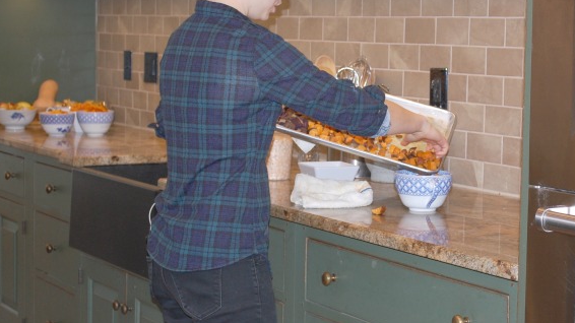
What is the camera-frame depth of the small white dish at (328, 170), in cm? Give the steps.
Edge pixels: (298, 169), (358, 169)
True size across the line of sight ≈ 16.2 cm
Size in the image = 358 - 298 = 60 px
Focal length ≈ 970 px
Distance = focal length × true size / size in the image = 970 × 16.2 / 60 = 261.9 cm
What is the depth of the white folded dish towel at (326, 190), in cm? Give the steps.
Edge pixels: (291, 190), (372, 199)
True size across the line of sight ≈ 20.4 cm
Size in the image = √((372 - 291)² + (199 - 190)²) = 81 px
Distance = focal length × true size / size in the image = 970 × 20.4 / 81 = 244.3 cm
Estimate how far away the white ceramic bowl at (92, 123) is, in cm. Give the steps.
Edge pixels: (76, 117), (114, 117)
True size across the line of sight ≈ 15.7 cm
Size in the image = 114 - 76 = 38 px
Distance = focal length × true size / size in the image = 970 × 15.7 / 38 = 400.8 cm
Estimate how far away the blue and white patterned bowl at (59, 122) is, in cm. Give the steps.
Edge pixels: (39, 121), (74, 121)
True size across the line of sight ≈ 14.4 cm
Size in the image = 74 - 39 = 35 px
Distance = focal length × true size / size in the image = 970 × 14.4 / 35 = 399.1 cm
